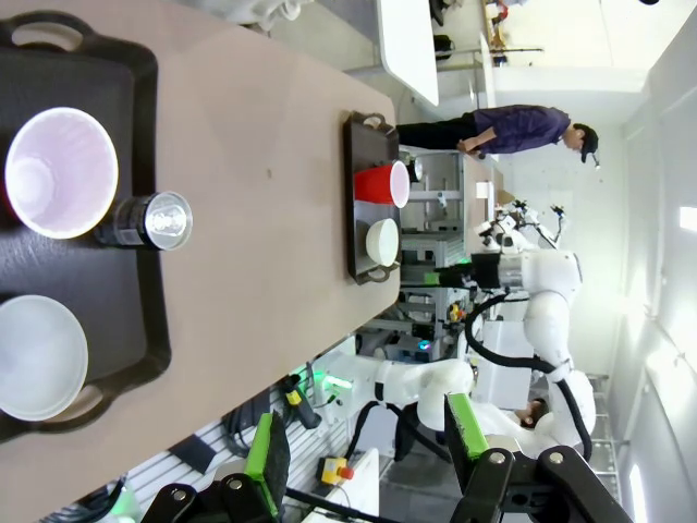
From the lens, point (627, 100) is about 375.8 cm away.
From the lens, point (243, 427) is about 88.3 cm away.
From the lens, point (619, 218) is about 437.9 cm away.
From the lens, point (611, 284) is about 451.8 cm away.
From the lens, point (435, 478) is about 306.6 cm away.
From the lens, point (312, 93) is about 79.7 cm away.
